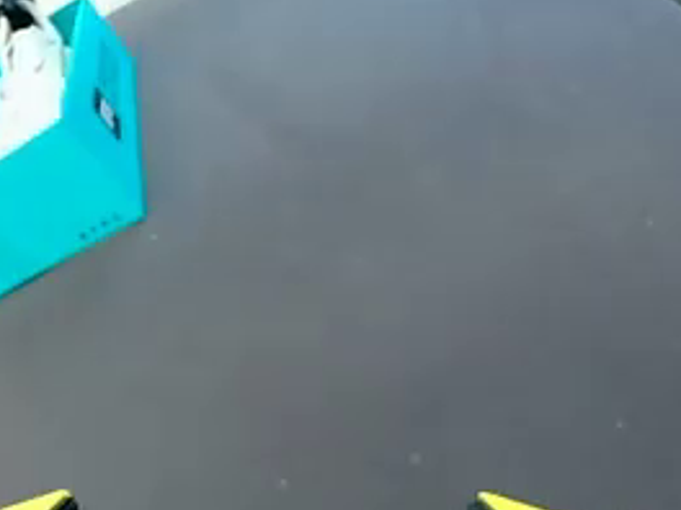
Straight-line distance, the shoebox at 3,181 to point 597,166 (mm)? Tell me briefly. Approximately 503 mm.
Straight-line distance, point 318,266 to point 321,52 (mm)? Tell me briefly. Approximately 302 mm.
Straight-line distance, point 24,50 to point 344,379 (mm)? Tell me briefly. Approximately 491 mm.
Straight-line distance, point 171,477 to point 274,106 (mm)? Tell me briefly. Approximately 380 mm.
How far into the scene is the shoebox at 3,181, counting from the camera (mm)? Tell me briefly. Depth: 417 mm.
